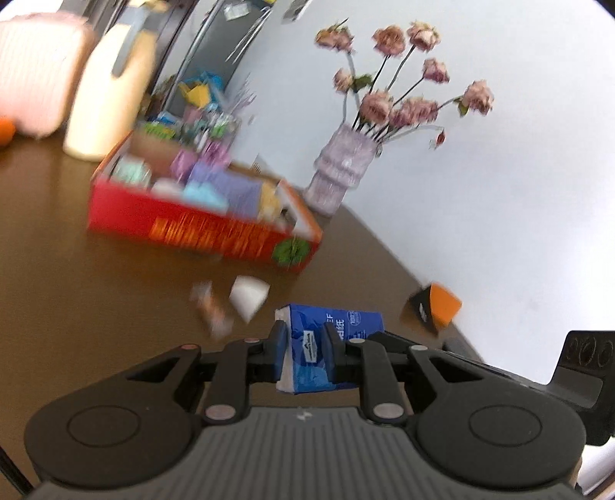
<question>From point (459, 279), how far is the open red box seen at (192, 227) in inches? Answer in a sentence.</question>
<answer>The 3D distance between point (459, 279) and the open red box seen at (192, 227) comes to 24.4 in.</answer>
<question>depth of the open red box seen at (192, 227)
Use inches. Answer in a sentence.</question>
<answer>Looking through the camera, the open red box seen at (192, 227) is about 13.3 in away.</answer>
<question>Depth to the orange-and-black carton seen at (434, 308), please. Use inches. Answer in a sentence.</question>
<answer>The distance from the camera to the orange-and-black carton seen at (434, 308) is 23.2 in.</answer>
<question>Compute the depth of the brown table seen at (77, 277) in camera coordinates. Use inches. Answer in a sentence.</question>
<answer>Seen from the camera, the brown table seen at (77, 277) lies at a depth of 8.8 in.</answer>
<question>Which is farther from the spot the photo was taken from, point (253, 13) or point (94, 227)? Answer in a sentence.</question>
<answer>Comparing how far point (253, 13) and point (94, 227) are from the camera, the farther is point (253, 13).</answer>
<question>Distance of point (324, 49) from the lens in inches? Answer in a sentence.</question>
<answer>The photo places point (324, 49) at a depth of 51.3 in.</answer>
